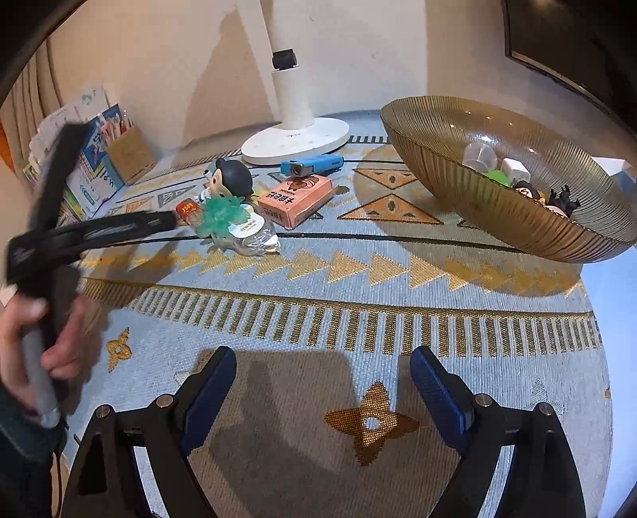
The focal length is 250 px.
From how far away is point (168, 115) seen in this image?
36.4cm

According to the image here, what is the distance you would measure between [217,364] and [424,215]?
0.18m

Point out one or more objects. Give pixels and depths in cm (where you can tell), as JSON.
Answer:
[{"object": "amber bowl", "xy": [458, 167], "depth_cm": 10.1}, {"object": "dark screen", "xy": [577, 44]}]

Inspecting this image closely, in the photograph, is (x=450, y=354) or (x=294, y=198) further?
(x=294, y=198)

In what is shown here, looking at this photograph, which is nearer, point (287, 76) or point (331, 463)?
point (331, 463)

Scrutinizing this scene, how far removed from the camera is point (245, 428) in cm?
10.8

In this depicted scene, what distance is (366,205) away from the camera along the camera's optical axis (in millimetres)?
203

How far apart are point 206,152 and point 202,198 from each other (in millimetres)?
244

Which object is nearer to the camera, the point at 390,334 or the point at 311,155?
the point at 390,334

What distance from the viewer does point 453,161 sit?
0.10m

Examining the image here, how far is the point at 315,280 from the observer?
0.16 meters

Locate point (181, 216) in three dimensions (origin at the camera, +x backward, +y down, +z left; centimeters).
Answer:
(-23.7, -7.3, 15.7)

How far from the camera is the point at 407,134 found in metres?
0.20

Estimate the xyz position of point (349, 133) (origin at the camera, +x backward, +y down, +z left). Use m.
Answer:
(-0.285, -0.197, -0.037)

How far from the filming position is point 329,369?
0.406ft

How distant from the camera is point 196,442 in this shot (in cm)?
6.2

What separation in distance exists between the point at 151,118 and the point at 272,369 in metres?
0.60

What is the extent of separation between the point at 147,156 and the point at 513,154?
672 millimetres
